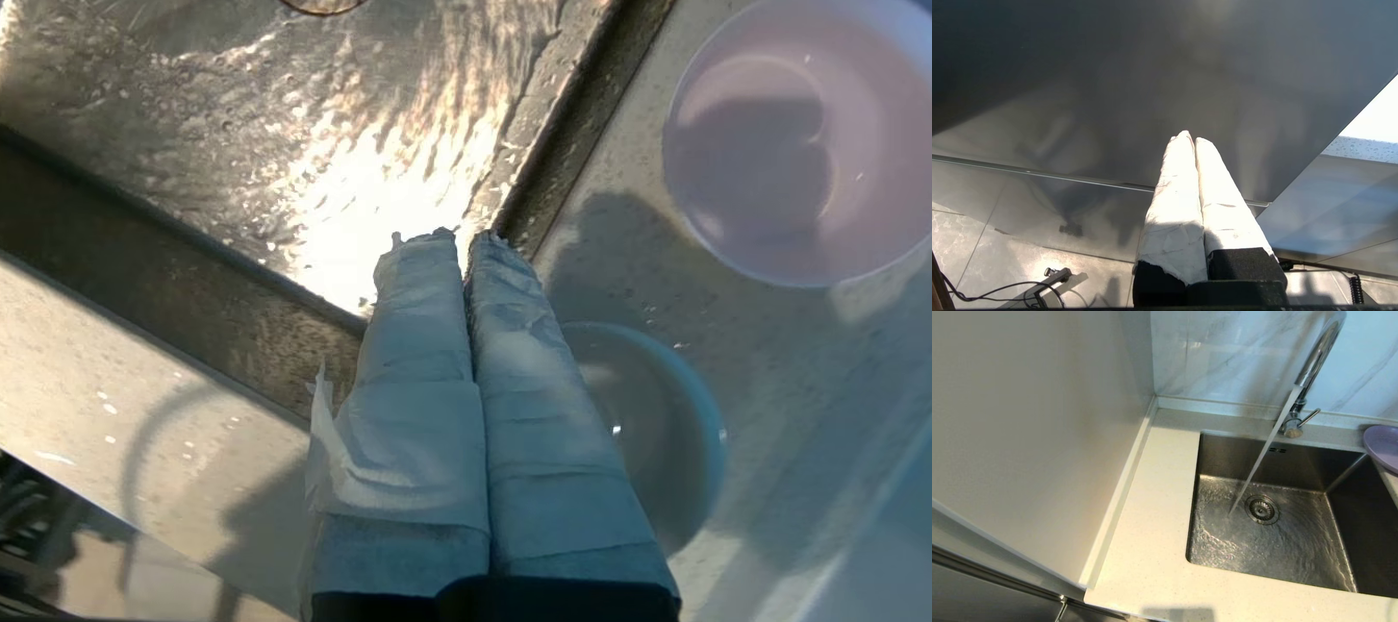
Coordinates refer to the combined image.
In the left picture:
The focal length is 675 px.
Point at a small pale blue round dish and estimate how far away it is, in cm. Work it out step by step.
Position in the image: (660, 438)
Opposite edges: (619, 326), (709, 517)
Size in the image = √((709 - 619)² + (517 - 326)²) = 211 px
Actual size ≈ 9.3 cm
Depth = focal length × actual size / size in the image = 675 × 9.3 / 211 = 29.8 cm
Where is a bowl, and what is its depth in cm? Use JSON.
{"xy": [818, 130], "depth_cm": 30.3}
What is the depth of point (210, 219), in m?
0.590
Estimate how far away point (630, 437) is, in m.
0.334
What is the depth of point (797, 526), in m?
0.321
